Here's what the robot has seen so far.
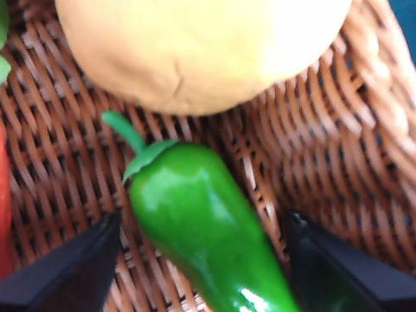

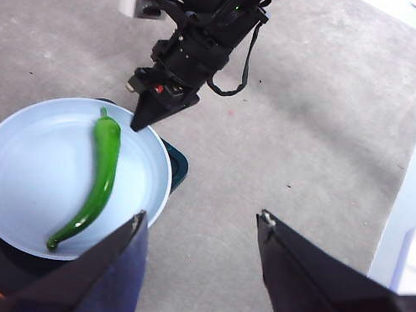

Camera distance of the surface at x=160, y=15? about 39.1 cm
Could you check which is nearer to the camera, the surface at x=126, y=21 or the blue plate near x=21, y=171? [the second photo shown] the blue plate near x=21, y=171
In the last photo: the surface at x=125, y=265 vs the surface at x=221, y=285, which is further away the surface at x=221, y=285
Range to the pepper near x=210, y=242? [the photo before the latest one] about 11.5 cm
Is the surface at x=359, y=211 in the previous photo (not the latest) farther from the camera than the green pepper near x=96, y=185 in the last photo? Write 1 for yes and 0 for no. 0
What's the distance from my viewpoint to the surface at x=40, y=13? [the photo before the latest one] about 13.8 cm
